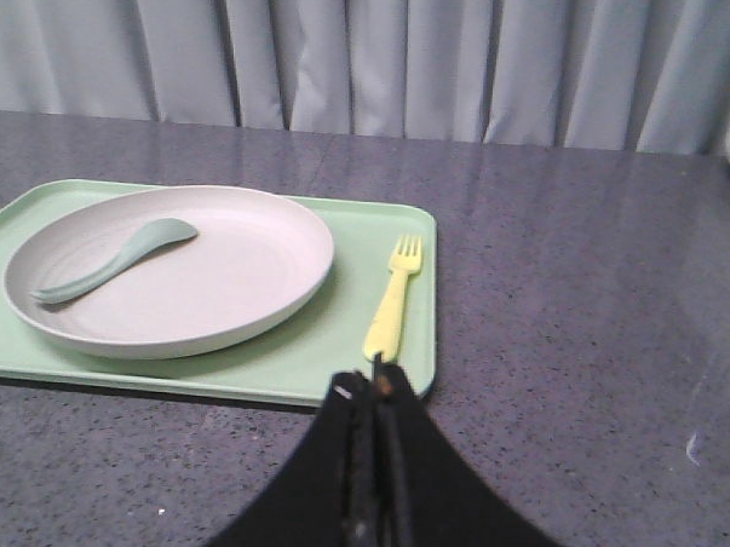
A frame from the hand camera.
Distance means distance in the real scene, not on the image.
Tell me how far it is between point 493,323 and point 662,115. Approx. 18.0 inches
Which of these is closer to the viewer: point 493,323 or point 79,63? Point 493,323
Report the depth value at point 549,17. Approx. 26.6 inches
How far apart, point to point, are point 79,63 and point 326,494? Approx. 32.6 inches
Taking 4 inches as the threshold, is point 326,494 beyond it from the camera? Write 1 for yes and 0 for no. 0
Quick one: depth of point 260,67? Approx. 29.1 inches
